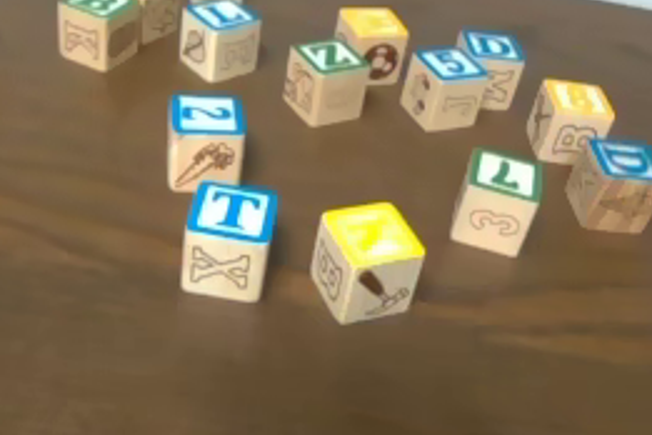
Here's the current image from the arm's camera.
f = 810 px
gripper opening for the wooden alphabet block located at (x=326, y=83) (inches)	1.6
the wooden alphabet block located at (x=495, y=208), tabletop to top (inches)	1.2
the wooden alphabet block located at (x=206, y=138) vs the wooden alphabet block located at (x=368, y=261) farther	wooden alphabet block located at (x=206, y=138)
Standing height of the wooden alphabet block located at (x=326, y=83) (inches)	1.2
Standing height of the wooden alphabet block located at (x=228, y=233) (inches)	1.3
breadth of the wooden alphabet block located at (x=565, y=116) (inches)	1.4
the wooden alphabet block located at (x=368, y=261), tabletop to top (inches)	1.2
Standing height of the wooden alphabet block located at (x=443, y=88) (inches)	1.1
